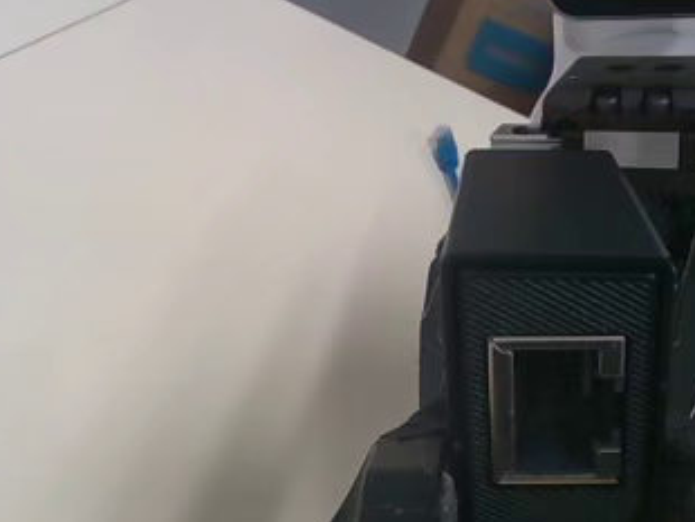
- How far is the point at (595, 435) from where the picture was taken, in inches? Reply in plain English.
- The camera is separated from the point at (595, 435) by 3.1 in.
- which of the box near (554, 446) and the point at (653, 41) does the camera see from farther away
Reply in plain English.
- Comparing the box near (554, 446) with the point at (653, 41), the object at greater depth is the point at (653, 41).
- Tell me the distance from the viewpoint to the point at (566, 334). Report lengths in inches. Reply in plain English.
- The range from the camera to the point at (566, 334) is 3.1 in.
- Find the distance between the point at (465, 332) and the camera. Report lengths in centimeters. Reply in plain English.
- The camera sees the point at (465, 332) at a depth of 8.1 cm.
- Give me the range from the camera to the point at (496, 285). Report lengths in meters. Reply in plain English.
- The depth of the point at (496, 285) is 0.079 m.
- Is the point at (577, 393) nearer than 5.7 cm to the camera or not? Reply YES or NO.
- NO.
